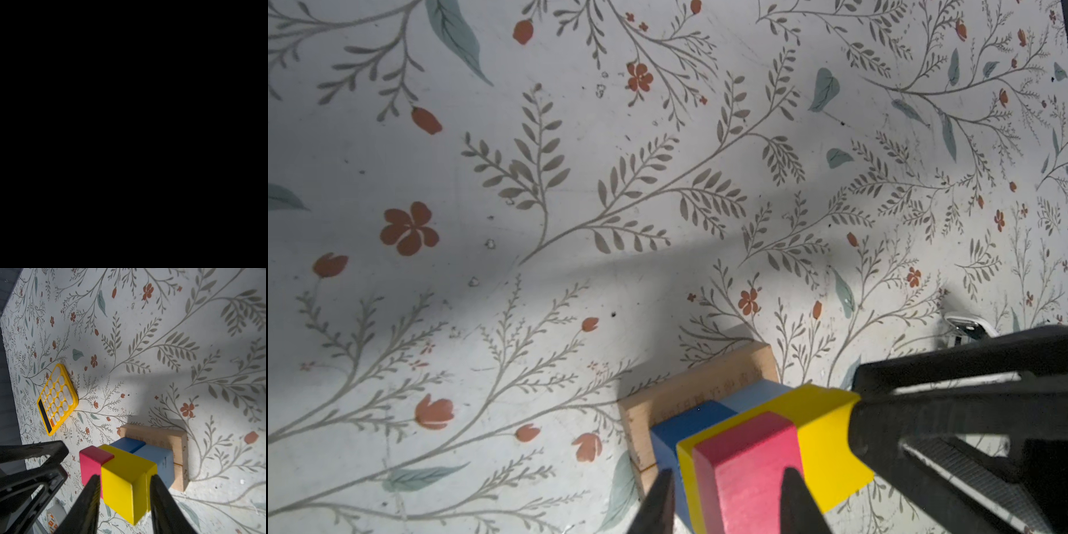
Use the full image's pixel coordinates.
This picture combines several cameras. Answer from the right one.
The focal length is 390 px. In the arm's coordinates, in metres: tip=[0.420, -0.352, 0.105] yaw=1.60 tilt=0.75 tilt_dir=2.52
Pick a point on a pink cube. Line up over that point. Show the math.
Pink cube: pixel (745, 480)
Going straight down, the gripper lands at: (686, 464)
Error right in the picture ≈ 0.015 m
Error up in the picture ≈ -0.003 m
Picture right, in the arm's axes = (cos(yaw), sin(yaw)) = (cos(1.60), sin(1.60)) = (-0.029, 1.000)
Picture up, in the arm's axes = (-sin(yaw), cos(yaw)) = (-1.000, -0.029)
Move = error right * picture right + error up * picture up = 0.015 * (-0.029, 1.000) + (-0.003) * (-1.000, -0.029) = (0.003, 0.015) m
New position = tip + move = (0.420, -0.352) + (0.003, 0.015) = (0.423, -0.337) m
Length of the move = sqrt(0.003^2 + 0.015^2) = 0.015 m
Lined up to begin with (within 0.02 m)? 0.015 < 0.02, so yes
